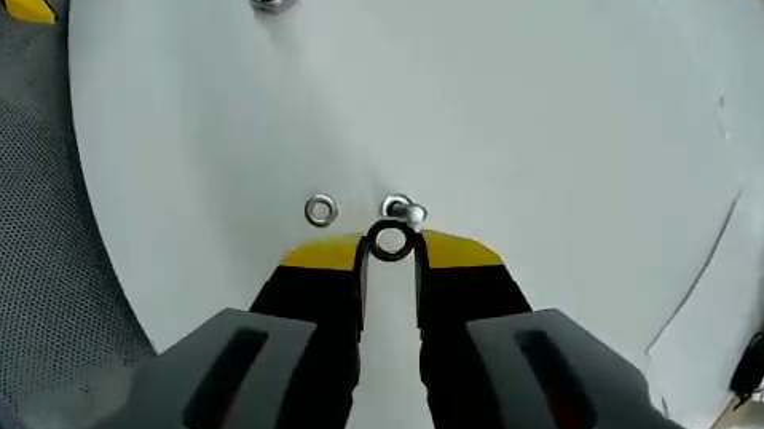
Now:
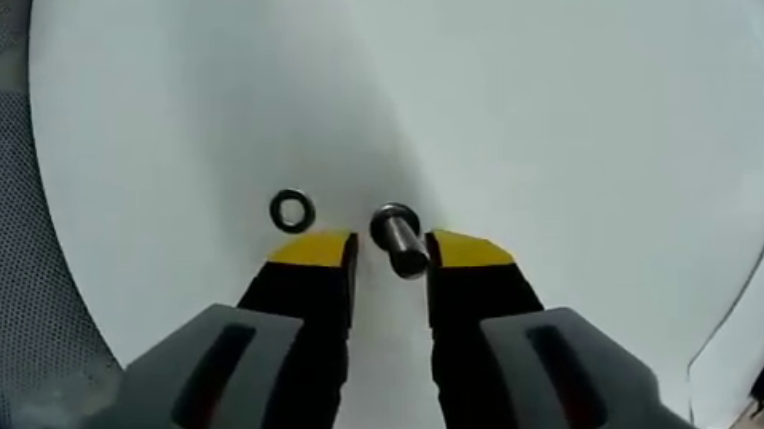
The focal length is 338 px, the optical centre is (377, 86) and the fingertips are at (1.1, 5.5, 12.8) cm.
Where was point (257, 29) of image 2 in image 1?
[291, 80]
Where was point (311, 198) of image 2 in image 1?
[335, 202]
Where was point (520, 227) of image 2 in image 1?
[509, 227]
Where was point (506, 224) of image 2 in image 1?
[494, 223]
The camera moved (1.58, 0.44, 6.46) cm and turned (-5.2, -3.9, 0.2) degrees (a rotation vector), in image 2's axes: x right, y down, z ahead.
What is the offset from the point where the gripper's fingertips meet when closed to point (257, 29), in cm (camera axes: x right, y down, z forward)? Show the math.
Match in image 1: (291, 80)
Lens distortion: small
Without the rotation = (291, 80) rotated by (5.2, 3.9, -0.2) degrees = (315, 50)
Parallax in x = 315 − 257 = 58 px
Pixels from centre = 315 − 377 = -62 px
Depth = (focal length × move right − pixels from centre × move ahead) / parallax = (338 × 1.58 − (-62) × 6.46) / 58 = (534.04 − (-400.52)) / 58 = 934.56 / 58 = 16.1 cm
Right of the camera ≈ -6.1 cm
Down from the camera ≈ -2.9 cm
Offset = (right, down, depth) − fingertips = (-6.1, -2.9, 16.1) − (1.1, 5.5, 12.8) = (-7.2, -8.4, 3.3) cm
Would closing now pinch that exact spot? no
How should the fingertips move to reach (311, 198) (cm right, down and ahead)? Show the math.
Match in image 1: (335, 202)
Lens distortion: small
Without the rotation = (335, 202) rotated by (5.2, 3.9, -0.2) degrees = (359, 168)
Parallax in x = 359 − 311 = 48 px
Pixels from centre = 359 − 377 = -18 px
Depth = (focal length × move right − pixels from centre × move ahead) / parallax = (338 × 1.58 − (-18) × 6.46) / 48 = (534.04 − (-116.28)) / 48 = 650.32 / 48 = 13.5 cm
Right of the camera ≈ -2.8 cm
Down from the camera ≈ 4.7 cm
Offset = (right, down, depth) − fingertips = (-2.8, 4.7, 13.5) − (1.1, 5.5, 12.8) = (-3.9, -0.8, 0.7) cm
Would closing now pinch that exact spot? maybe
